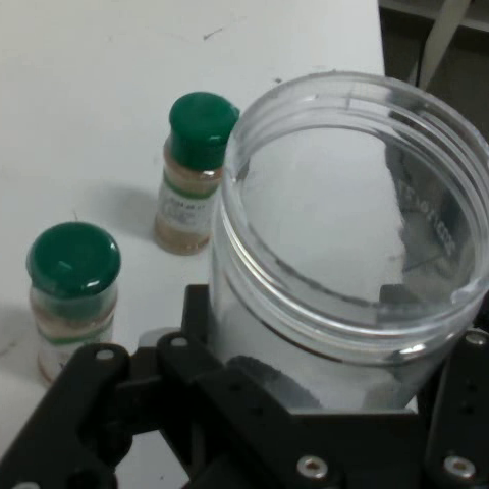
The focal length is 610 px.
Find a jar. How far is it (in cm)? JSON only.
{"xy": [73, 259], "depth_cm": 24.5}
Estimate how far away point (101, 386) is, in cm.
12.6
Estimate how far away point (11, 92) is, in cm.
43.6
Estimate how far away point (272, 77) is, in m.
0.484
